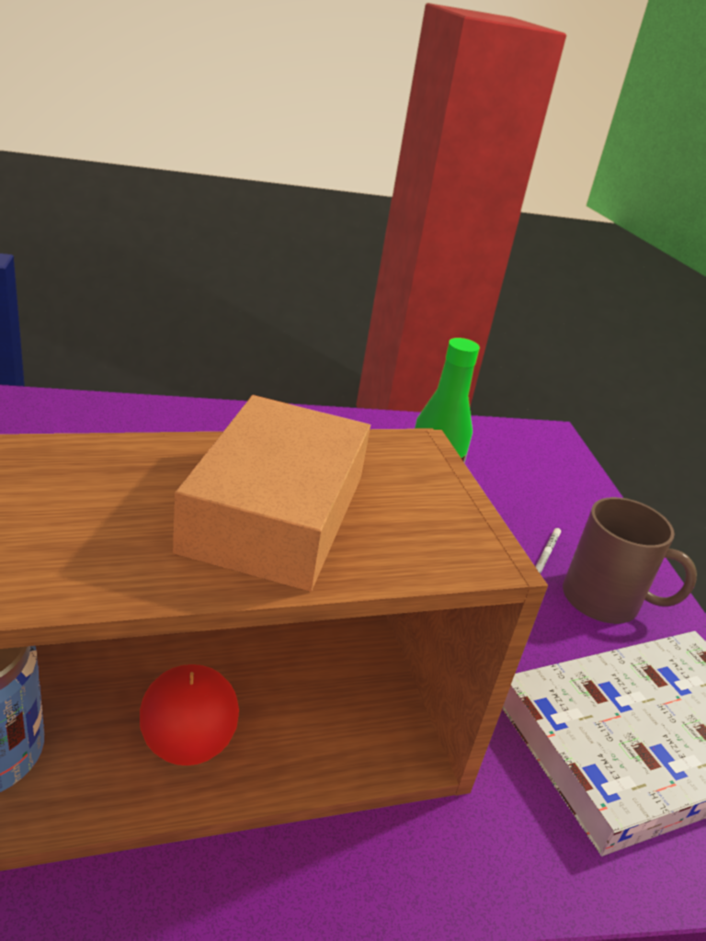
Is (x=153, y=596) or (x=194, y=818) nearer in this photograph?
(x=153, y=596)

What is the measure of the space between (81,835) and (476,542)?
332 mm

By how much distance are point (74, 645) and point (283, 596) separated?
29.6 cm

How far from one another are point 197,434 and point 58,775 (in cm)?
26.5

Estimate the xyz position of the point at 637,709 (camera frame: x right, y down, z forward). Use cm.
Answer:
(24.4, 20.6, 68.3)

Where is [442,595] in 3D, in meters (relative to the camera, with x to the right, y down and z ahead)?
(0.055, 0.077, 0.487)

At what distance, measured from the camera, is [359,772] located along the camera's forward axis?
610mm

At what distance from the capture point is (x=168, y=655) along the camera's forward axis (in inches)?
26.74

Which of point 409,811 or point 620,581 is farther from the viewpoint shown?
point 620,581

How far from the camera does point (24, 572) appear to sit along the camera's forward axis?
44.8 centimetres

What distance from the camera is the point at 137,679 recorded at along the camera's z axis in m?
0.653

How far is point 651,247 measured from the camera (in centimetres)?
490.1

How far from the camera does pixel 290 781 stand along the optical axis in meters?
0.595

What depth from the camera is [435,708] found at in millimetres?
654

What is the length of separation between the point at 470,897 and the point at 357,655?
0.220 metres

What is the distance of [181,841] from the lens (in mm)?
557

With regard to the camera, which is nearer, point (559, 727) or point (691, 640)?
point (559, 727)
